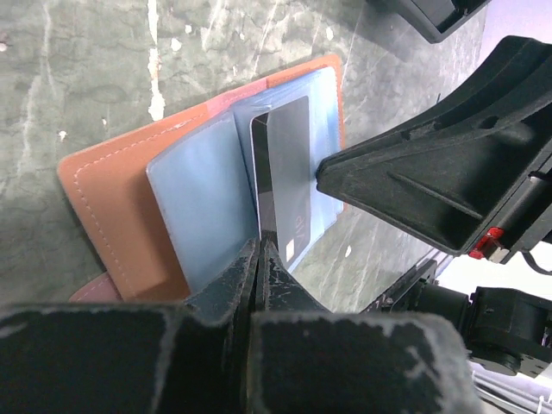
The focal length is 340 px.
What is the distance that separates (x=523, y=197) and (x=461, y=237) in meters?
0.03

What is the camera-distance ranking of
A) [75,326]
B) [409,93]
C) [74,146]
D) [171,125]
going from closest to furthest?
[75,326], [74,146], [171,125], [409,93]

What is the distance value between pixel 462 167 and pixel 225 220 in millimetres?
115

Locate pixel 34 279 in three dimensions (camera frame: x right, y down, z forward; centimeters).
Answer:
(-7.3, 2.1, 10.1)

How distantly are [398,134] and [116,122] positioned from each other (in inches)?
5.31

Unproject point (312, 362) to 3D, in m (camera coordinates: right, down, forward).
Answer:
(0.003, 0.014, 0.031)

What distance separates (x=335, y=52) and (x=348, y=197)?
0.317 ft

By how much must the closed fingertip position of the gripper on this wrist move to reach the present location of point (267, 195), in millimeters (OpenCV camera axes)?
(-5, -25, 5)

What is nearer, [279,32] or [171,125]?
[171,125]

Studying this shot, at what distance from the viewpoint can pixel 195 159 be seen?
127 mm

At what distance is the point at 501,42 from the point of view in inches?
6.81

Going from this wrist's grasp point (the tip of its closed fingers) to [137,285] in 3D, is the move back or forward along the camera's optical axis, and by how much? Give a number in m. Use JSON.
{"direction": "back", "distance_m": 0.025}

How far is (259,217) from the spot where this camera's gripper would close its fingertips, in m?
0.02

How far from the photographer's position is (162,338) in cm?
3.2

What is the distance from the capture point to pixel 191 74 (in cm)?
13.1

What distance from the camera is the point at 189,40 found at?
12.7 cm

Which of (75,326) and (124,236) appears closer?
(75,326)

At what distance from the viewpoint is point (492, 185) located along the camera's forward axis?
0.16 metres

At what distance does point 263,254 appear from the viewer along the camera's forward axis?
0.404 ft

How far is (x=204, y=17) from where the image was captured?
0.13 m

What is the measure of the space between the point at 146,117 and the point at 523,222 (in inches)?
6.86

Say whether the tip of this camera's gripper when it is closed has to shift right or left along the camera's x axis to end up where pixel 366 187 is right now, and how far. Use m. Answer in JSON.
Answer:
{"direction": "right", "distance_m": 0.045}

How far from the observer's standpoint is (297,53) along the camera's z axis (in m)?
0.18

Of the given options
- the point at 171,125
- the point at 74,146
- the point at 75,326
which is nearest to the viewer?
the point at 75,326

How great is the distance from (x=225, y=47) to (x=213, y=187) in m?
0.06

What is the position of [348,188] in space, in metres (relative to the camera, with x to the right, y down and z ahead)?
(0.038, -0.011, 0.175)

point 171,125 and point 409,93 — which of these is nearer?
point 171,125
